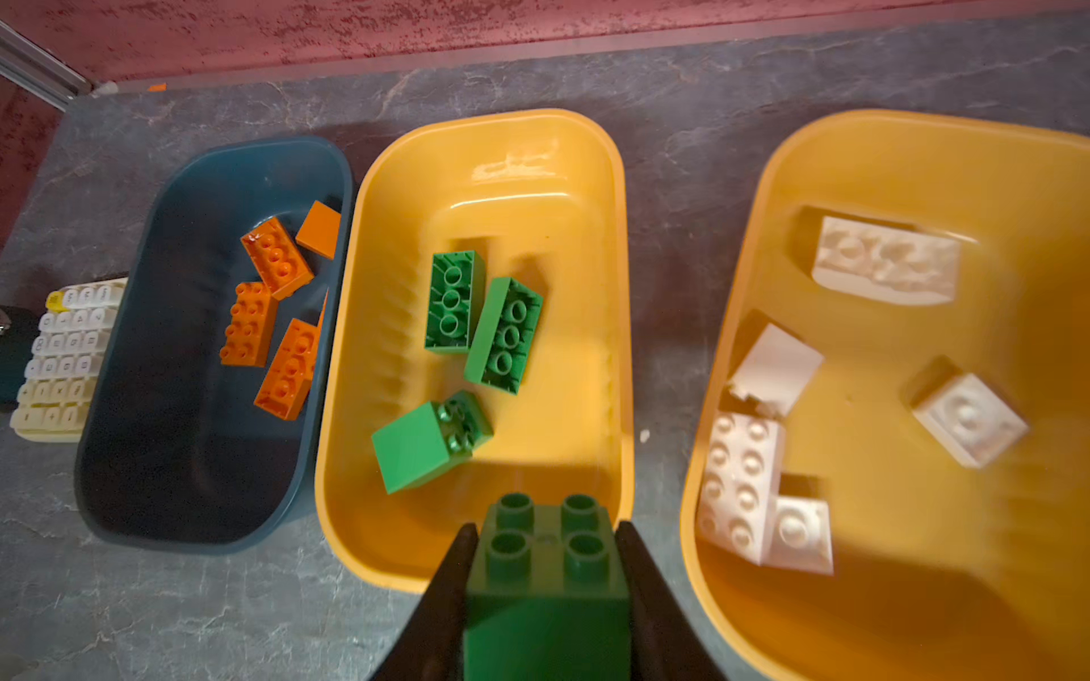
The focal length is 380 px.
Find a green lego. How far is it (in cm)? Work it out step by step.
Position in the image: (546, 589)
Endpoints: (466, 587), (627, 587)
Apparent span = 627 - 466 = 161 px
Real span ≈ 2.8 cm
Depth = focal length * real span / apparent span = 380 * 2.8 / 161 = 6.6 cm
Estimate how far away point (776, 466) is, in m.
0.196
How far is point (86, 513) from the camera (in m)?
0.222
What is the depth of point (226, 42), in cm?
39.1
